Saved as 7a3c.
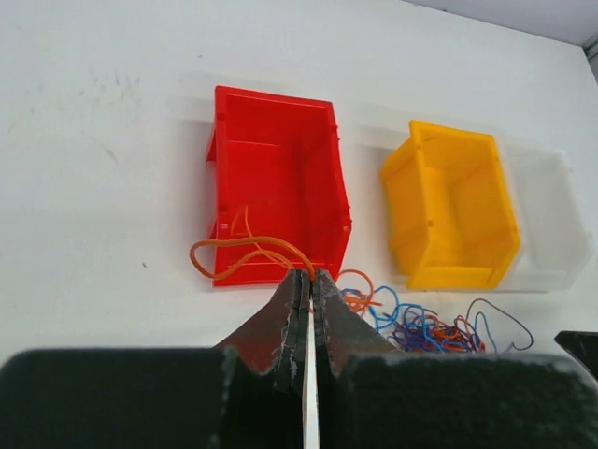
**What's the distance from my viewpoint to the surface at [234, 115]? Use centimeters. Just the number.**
41.3

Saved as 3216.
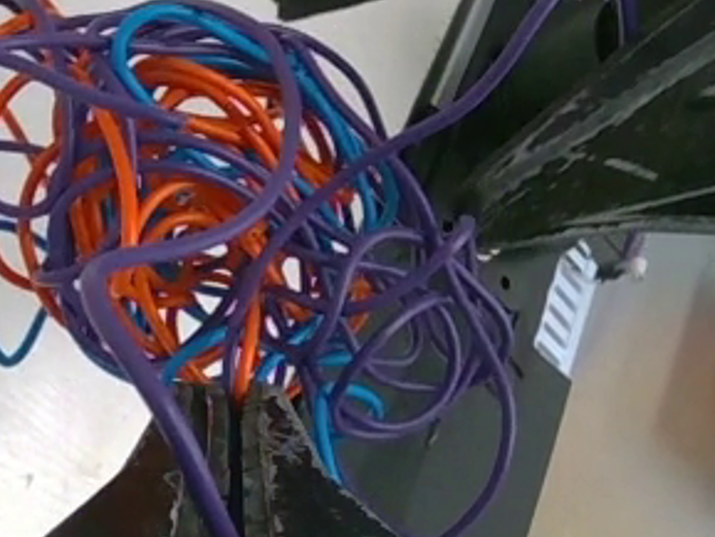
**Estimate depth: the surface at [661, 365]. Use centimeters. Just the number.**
57.1

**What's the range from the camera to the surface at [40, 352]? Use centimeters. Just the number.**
32.7

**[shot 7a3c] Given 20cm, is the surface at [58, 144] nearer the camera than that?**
No

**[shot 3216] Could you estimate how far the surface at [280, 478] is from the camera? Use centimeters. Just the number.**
10.3

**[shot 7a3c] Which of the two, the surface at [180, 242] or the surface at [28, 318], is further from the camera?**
surface at [180, 242]

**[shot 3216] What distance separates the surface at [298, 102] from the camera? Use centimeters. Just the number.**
15.3

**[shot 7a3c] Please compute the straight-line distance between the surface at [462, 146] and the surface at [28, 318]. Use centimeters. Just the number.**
47.3

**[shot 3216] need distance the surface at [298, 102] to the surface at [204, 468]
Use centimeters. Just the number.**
6.6

